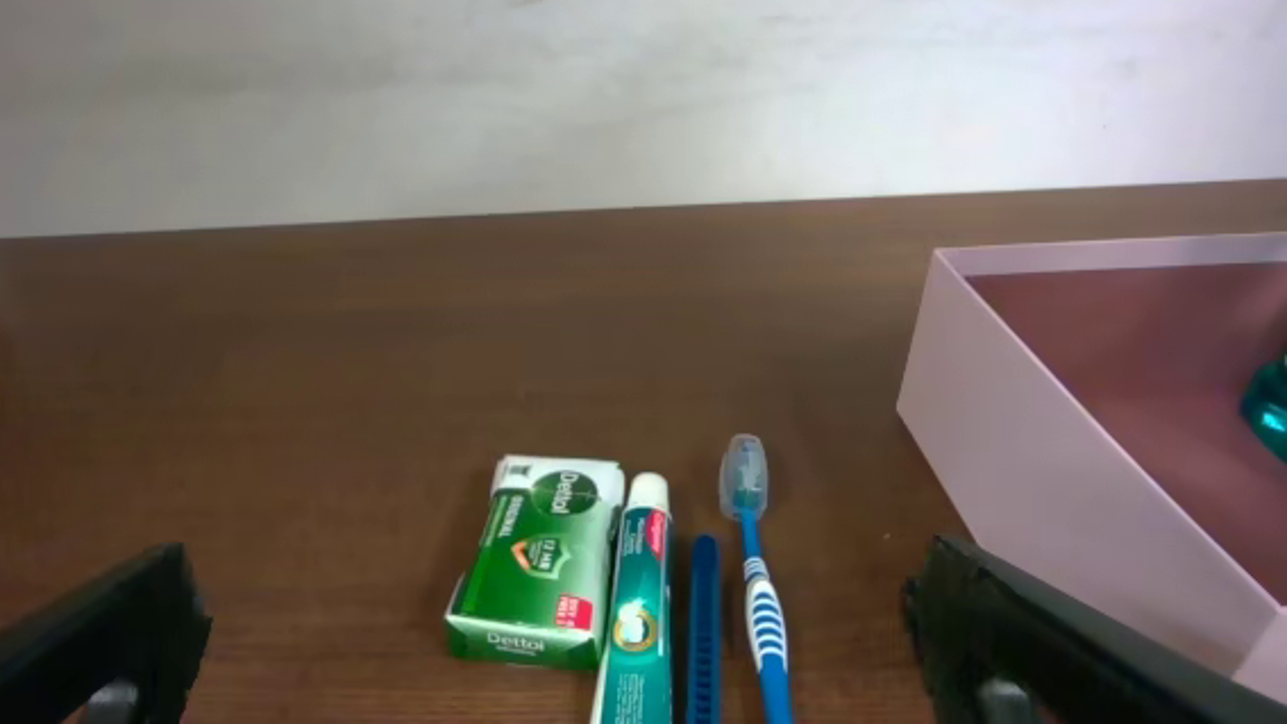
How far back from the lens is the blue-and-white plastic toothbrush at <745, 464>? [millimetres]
325 mm

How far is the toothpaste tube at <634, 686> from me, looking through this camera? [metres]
0.248 m

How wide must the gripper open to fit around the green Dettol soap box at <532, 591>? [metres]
0.050 m

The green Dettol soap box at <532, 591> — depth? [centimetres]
26.7 cm

